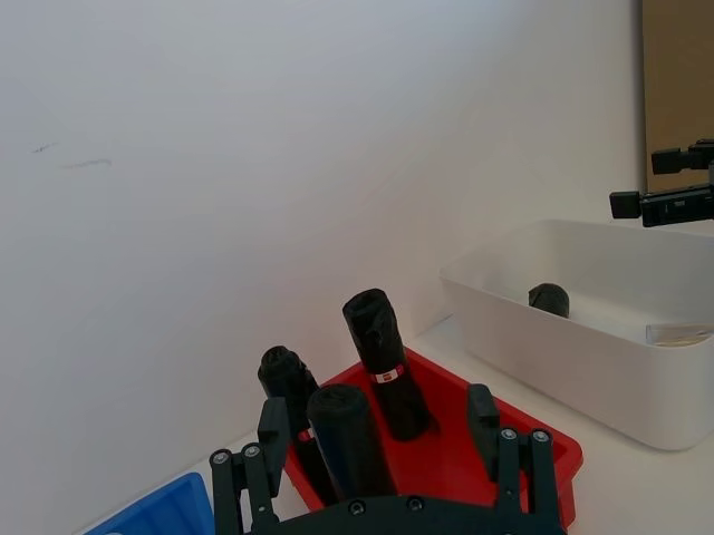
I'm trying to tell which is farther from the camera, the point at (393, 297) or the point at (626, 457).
point at (393, 297)
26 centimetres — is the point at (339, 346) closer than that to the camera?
No.
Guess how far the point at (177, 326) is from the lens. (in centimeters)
47.5
